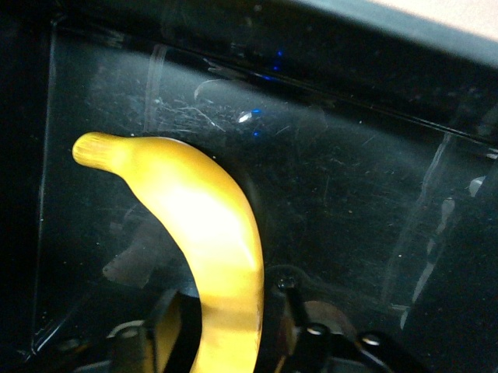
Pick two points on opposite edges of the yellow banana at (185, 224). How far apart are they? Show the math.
Actual size ~ 12.6 cm
Edge pixels: (138, 138), (256, 354)
Size in pixels = sqrt((256 - 138)**2 + (354 - 138)**2) = 246 px
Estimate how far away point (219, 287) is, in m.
0.15
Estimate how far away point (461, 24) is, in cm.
13.5
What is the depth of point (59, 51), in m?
0.14
